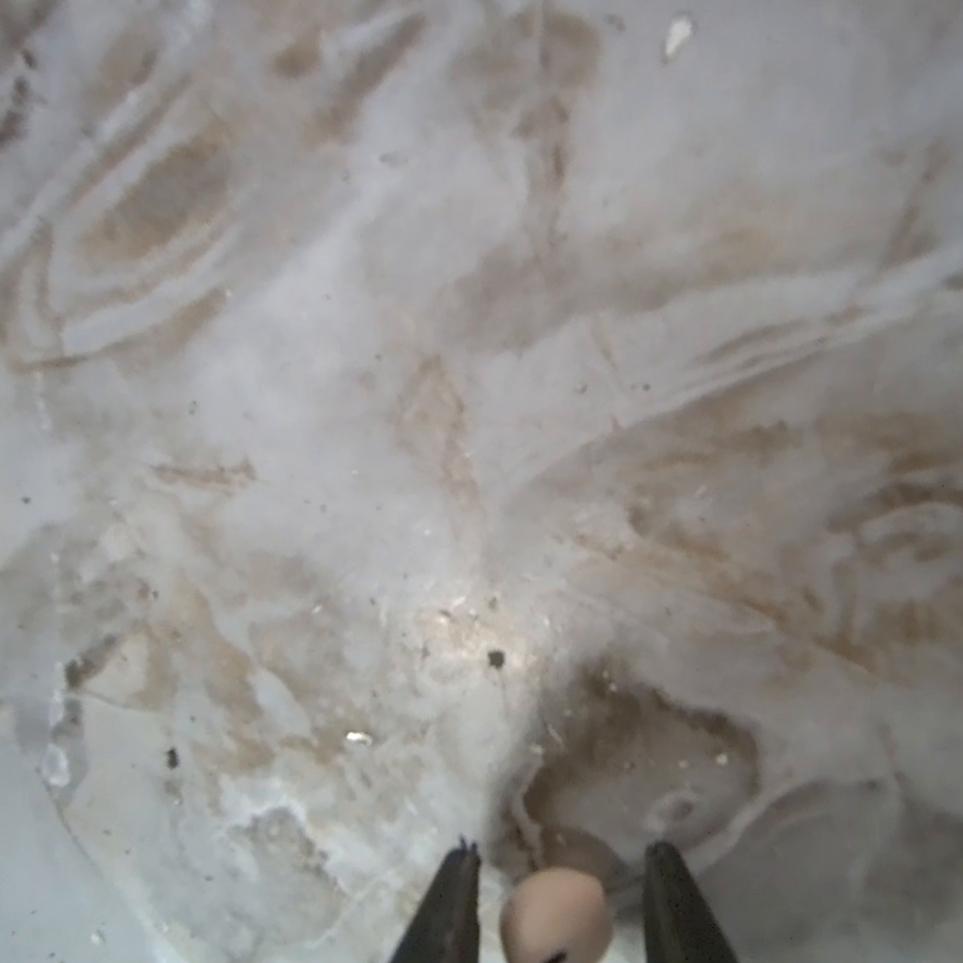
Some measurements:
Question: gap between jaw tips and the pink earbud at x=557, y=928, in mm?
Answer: 5 mm

